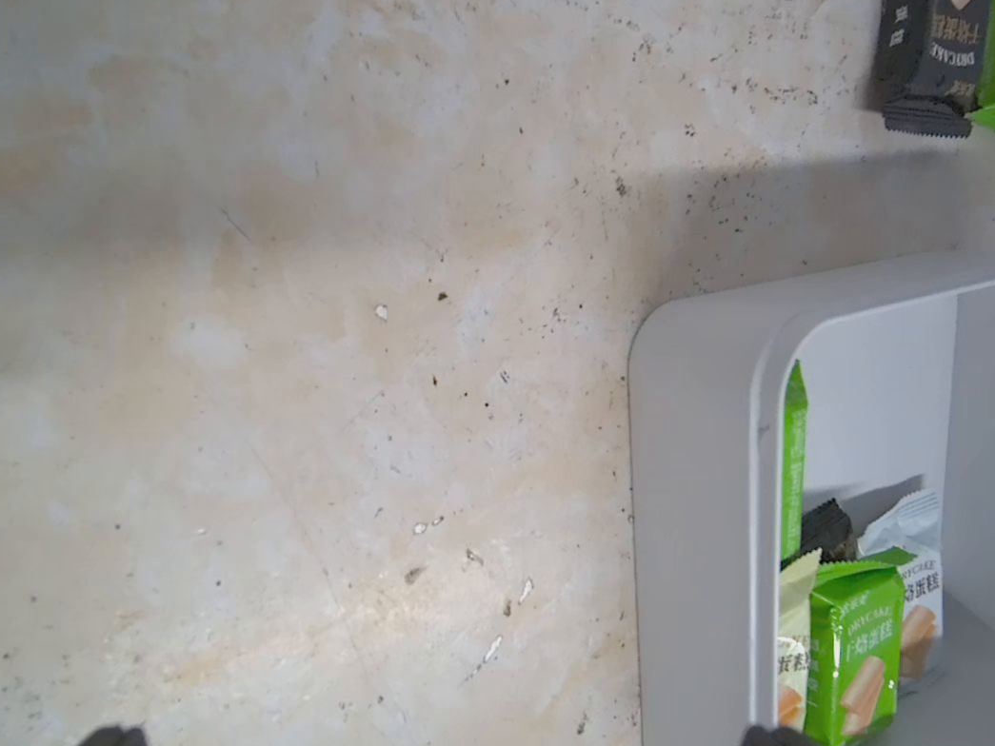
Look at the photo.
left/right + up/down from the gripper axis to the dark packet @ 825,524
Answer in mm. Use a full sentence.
Go 166 millimeters right and 82 millimeters down.
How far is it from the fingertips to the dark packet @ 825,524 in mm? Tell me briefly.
Distance from the fingertips to the dark packet @ 825,524: 232 millimeters.
